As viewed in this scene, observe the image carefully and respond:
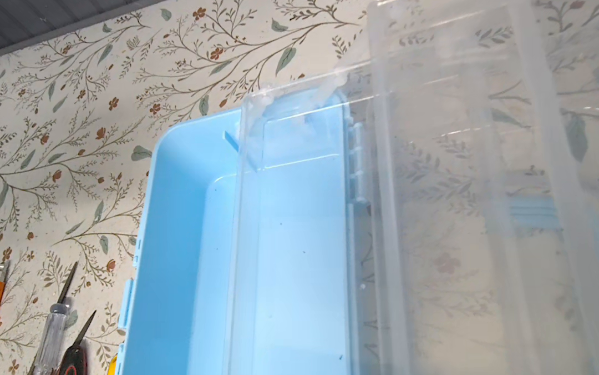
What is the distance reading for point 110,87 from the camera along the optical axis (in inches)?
18.81

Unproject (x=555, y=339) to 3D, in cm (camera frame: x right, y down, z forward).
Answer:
(14.6, 8.2, 21.6)

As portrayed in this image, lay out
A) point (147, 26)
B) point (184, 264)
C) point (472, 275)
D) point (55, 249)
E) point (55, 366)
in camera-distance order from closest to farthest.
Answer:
point (472, 275) < point (184, 264) < point (55, 366) < point (55, 249) < point (147, 26)

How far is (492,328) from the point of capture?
0.228 m

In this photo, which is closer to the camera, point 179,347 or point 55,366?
point 179,347

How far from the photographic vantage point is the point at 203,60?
1.417 ft

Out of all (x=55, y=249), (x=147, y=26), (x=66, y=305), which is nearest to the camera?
(x=66, y=305)

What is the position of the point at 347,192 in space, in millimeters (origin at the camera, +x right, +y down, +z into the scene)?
(27, 4, 221)

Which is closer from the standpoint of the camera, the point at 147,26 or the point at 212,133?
the point at 212,133

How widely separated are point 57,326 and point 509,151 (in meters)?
0.408

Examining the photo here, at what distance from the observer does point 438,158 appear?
0.289 metres

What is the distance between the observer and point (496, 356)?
0.221 m

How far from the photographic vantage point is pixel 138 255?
25.6 centimetres

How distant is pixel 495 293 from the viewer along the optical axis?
23.7cm

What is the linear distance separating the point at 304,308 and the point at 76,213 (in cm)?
29.3

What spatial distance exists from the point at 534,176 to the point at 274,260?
189 millimetres

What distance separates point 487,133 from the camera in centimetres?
28.5

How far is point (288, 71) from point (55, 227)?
30.6 centimetres

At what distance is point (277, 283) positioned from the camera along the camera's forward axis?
28.5cm

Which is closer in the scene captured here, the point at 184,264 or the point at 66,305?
the point at 184,264

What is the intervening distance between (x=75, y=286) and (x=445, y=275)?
347 mm

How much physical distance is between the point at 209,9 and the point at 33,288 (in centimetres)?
36.0

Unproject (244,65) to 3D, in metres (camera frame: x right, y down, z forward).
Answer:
(-0.060, -0.117, 0.406)
